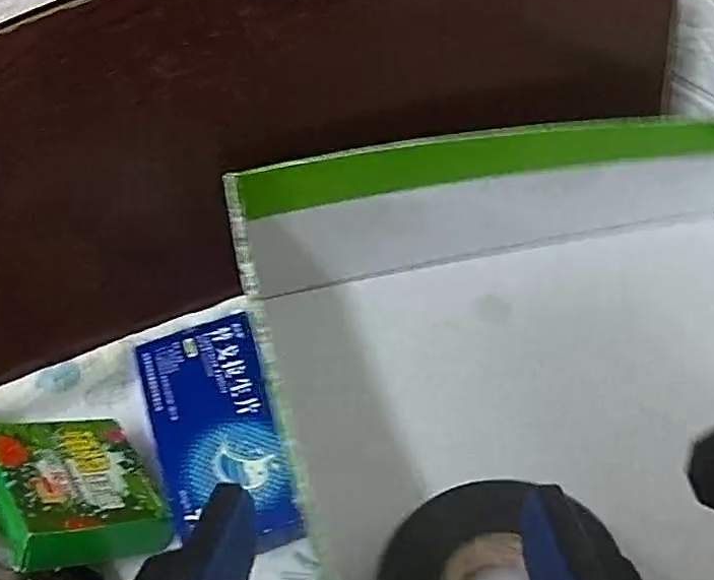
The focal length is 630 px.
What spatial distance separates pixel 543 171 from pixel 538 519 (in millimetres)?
210

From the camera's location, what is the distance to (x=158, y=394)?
0.244m

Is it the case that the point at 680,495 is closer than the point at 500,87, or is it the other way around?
the point at 680,495

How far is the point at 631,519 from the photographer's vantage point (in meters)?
0.201

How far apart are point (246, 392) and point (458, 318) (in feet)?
0.330

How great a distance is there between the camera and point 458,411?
0.246m

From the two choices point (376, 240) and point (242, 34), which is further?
point (376, 240)

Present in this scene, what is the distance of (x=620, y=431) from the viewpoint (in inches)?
9.06

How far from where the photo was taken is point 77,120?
20.8 cm

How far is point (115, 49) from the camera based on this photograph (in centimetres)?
19.8

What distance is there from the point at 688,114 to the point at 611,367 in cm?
18.2

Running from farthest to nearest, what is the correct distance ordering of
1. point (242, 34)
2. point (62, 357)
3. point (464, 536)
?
1. point (62, 357)
2. point (242, 34)
3. point (464, 536)

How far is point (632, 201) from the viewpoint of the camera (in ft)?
1.000

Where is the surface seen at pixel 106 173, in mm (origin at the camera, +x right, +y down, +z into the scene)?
(-97, -46, 224)

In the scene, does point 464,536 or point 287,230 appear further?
point 287,230

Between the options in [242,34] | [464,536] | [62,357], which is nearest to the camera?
[464,536]

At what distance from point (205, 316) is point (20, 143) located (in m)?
0.115

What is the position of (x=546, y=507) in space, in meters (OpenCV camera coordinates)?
(0.032, 0.037, 0.097)

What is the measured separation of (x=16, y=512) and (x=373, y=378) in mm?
151

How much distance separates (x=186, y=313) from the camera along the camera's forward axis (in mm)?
278

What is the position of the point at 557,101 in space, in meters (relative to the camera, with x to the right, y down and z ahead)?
(0.097, -0.094, 0.286)

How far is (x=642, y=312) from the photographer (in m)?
0.276
